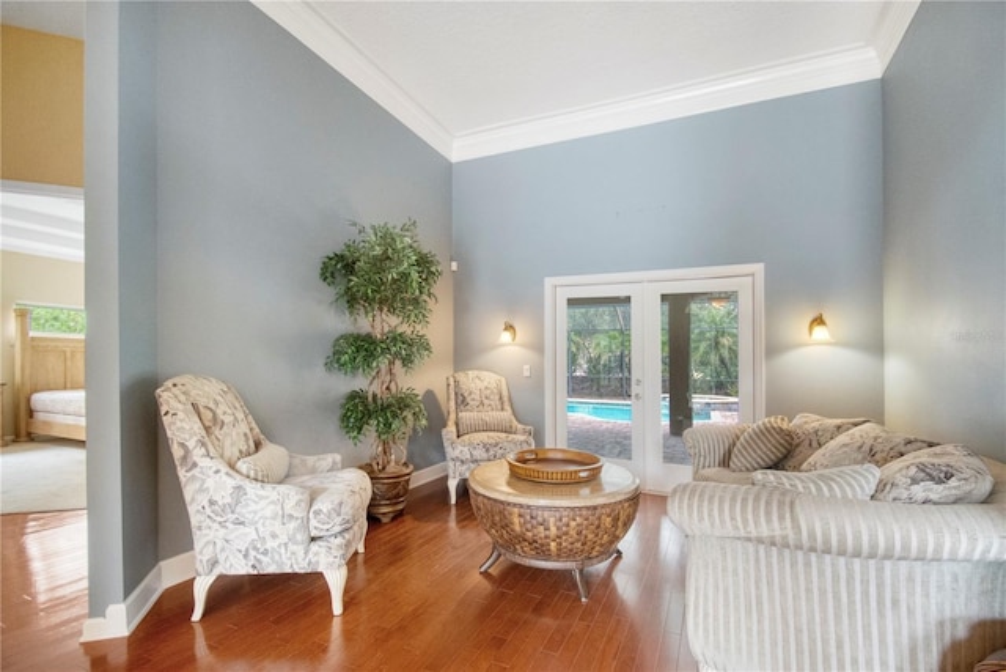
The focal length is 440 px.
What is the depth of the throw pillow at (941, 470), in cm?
141.5
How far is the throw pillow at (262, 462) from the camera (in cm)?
231.4
